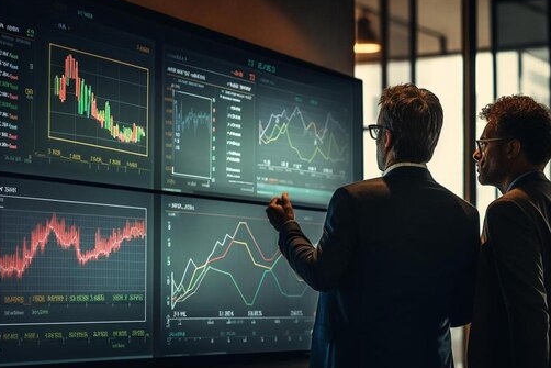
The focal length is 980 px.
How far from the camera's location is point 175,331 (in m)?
3.03

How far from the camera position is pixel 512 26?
7.19 m

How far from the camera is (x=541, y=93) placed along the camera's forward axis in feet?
23.0

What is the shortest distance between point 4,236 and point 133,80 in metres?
0.68

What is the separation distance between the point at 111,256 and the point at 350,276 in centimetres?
69

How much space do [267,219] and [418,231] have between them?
852 mm

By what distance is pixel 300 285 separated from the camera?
359 cm

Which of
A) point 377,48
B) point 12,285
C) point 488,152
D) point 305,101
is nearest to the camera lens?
point 12,285

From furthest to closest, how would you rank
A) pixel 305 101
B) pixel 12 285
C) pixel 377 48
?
pixel 377 48, pixel 305 101, pixel 12 285

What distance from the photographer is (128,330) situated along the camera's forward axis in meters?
2.85

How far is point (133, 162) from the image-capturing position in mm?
2908

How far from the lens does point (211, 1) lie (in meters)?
3.48

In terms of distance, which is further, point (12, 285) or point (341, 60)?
point (341, 60)

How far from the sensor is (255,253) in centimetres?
339

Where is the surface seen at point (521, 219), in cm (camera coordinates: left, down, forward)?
(-68, 10, 271)

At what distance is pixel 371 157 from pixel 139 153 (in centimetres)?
417

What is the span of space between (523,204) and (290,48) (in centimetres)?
142

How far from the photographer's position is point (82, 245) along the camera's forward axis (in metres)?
2.72

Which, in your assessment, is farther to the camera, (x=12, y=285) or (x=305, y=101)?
(x=305, y=101)

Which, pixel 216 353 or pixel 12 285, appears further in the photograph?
pixel 216 353

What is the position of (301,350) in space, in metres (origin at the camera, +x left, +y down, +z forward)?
(-0.09, 0.61, 3.57)

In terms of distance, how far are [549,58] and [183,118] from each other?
4324mm

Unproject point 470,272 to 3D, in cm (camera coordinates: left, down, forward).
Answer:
(-56, 26, 283)
